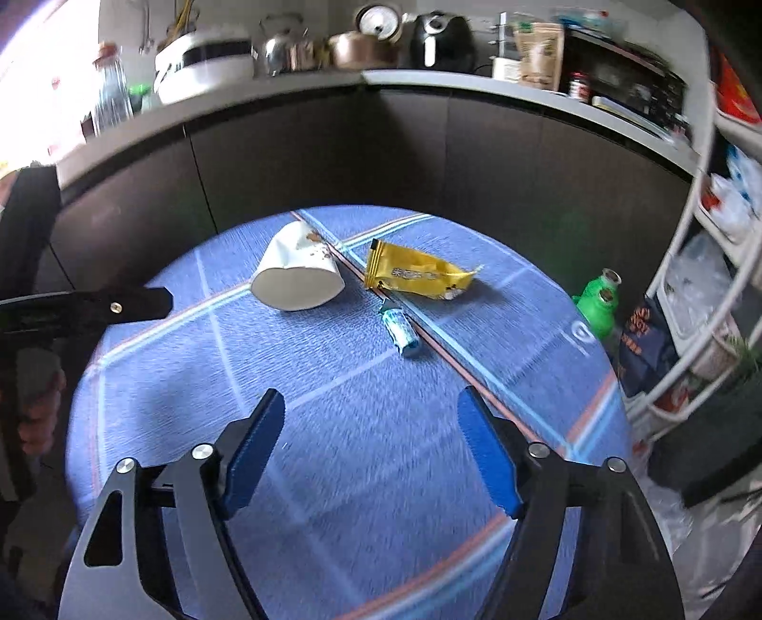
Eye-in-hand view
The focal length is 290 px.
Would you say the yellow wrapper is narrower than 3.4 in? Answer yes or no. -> Yes.
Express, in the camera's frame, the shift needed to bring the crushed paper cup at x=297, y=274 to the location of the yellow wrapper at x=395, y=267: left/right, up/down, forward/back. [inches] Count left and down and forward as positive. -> [-3.3, -0.1, -0.5]
